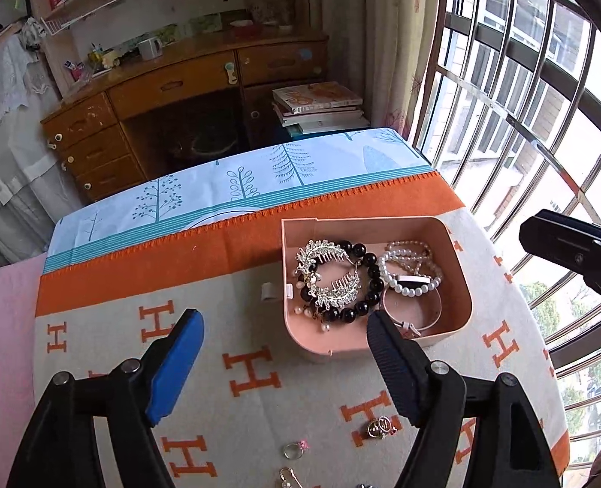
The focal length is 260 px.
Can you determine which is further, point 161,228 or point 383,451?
point 161,228

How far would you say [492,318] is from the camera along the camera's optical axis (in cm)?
23.9

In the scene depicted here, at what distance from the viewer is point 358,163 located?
15.13 inches

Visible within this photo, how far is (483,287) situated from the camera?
0.859ft

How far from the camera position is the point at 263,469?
0.166m

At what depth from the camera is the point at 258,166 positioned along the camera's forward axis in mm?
385

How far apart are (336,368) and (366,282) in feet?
0.304

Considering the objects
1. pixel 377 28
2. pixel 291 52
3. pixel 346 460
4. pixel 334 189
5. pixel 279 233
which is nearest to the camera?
pixel 346 460

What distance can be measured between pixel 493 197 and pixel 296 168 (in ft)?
4.134

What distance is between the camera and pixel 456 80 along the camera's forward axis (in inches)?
22.62

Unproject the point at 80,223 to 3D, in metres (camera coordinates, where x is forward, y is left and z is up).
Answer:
(0.330, 0.369, 0.037)

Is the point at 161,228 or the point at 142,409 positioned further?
the point at 161,228

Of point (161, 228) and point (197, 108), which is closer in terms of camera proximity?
point (161, 228)

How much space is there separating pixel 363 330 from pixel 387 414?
0.087 m

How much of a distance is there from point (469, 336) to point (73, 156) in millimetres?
1341

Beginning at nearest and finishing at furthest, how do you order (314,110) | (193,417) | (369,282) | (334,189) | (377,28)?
(193,417) < (369,282) < (334,189) < (377,28) < (314,110)

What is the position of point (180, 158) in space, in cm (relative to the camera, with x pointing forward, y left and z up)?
(111.2, 56.2, 41.0)

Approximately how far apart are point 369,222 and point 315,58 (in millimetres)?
867

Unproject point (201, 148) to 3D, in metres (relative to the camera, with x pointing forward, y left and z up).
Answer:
(1.132, 0.462, 0.459)

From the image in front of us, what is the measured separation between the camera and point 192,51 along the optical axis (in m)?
0.703

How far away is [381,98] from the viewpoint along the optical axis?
2.033 ft

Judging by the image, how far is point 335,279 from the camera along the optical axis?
272mm

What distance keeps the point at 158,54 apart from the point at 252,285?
102.3 centimetres
